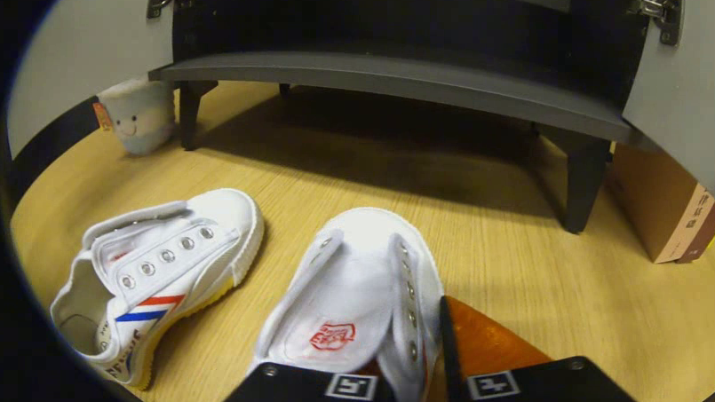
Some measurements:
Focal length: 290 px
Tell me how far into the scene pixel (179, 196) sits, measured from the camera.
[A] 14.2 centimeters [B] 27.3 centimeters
B
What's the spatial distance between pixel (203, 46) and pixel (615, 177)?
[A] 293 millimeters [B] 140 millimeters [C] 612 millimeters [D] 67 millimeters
C
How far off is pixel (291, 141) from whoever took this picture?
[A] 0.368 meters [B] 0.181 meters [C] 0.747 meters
A
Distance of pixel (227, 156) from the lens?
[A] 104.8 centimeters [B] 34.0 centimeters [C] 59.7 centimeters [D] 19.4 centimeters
B
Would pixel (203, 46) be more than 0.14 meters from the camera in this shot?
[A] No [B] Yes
B
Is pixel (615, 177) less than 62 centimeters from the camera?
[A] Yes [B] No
A
